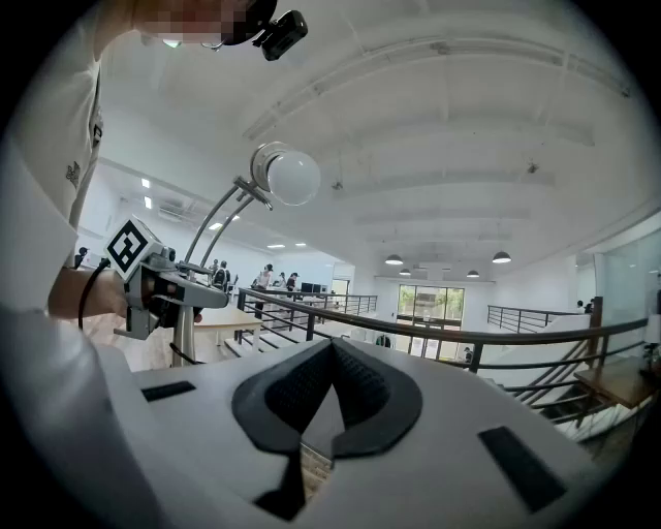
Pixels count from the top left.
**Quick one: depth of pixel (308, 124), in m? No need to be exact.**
2.08 metres

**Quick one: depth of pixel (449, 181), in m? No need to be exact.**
2.72 metres

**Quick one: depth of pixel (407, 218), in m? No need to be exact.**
4.57 metres

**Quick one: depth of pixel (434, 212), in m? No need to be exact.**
4.11 metres

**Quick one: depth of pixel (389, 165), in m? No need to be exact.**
2.88 metres

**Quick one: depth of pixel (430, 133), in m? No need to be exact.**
1.83 metres

